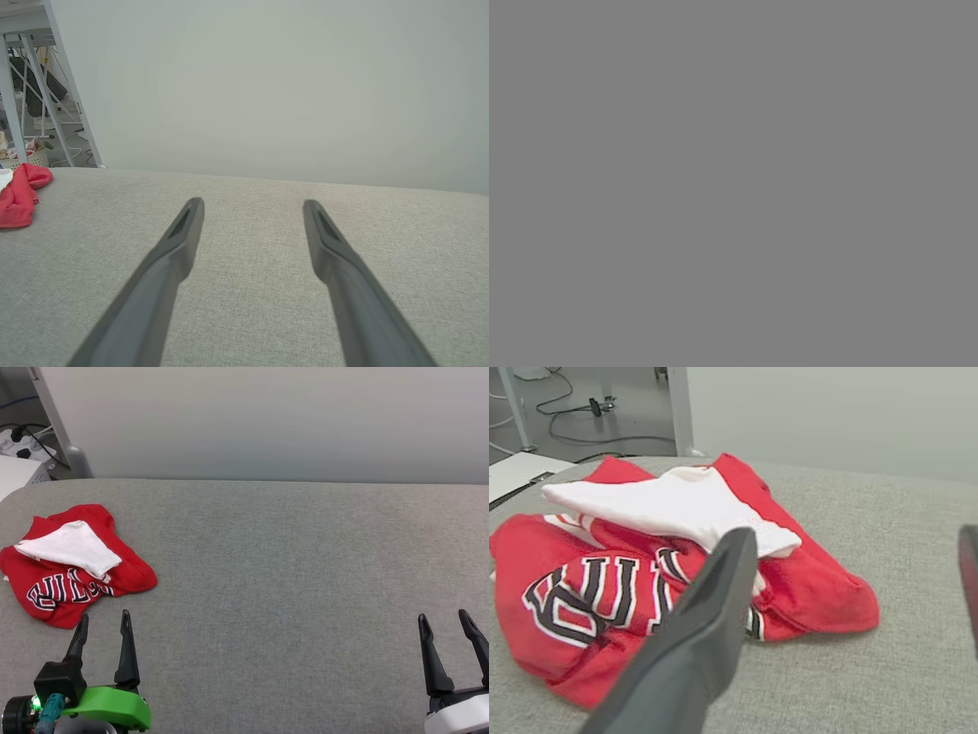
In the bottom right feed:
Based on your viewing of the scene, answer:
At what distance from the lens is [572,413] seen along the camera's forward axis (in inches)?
65.14

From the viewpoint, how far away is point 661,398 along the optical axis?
1755 mm

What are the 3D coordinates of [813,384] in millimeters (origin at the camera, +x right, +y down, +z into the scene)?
(105, -222, 660)

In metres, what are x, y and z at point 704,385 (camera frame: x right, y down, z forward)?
(-0.039, -0.234, 0.725)

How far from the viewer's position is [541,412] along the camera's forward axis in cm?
166.4

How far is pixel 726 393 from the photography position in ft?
2.361

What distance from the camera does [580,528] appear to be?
1.164 feet

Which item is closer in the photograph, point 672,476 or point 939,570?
point 939,570

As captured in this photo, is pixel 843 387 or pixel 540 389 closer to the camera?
pixel 843 387

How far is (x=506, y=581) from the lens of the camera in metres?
0.295

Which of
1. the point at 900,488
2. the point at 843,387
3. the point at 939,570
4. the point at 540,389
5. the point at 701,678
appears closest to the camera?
the point at 701,678

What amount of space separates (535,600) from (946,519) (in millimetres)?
280

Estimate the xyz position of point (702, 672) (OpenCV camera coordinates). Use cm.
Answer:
(-0.4, 1.8, 8.1)

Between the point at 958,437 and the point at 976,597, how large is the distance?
2.018ft

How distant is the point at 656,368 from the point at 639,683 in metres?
2.108

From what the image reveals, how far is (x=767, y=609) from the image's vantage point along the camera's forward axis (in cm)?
27.7

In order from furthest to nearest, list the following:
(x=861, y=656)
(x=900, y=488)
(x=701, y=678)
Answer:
(x=900, y=488) → (x=861, y=656) → (x=701, y=678)

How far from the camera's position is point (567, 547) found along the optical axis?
1.042 ft

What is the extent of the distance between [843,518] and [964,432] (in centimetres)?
34.5

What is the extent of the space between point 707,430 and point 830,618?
0.551 metres

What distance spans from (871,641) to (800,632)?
0.039 m

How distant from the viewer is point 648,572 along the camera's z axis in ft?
0.935

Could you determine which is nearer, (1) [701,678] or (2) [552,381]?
(1) [701,678]
